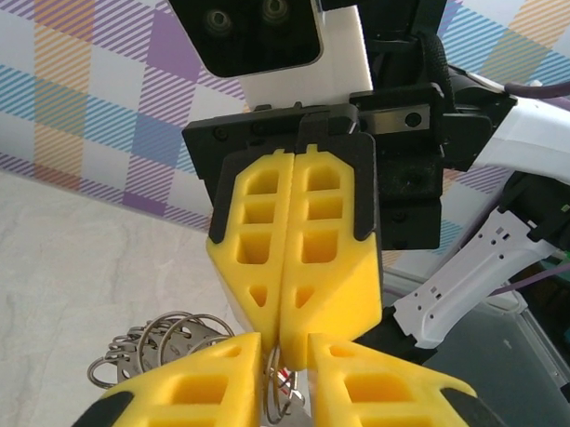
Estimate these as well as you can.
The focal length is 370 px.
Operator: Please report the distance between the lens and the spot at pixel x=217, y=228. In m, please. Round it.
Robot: I'd say 0.11 m.
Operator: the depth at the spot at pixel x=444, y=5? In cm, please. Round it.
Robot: That's 19 cm.
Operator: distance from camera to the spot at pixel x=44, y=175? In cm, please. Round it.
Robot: Somewhere near 72 cm.
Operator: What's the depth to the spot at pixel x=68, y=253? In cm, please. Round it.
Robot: It's roughly 55 cm from the lens.
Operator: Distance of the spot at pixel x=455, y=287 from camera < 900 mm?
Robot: Yes
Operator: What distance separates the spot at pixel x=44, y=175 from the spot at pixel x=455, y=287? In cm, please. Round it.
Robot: About 77 cm, straight-line.
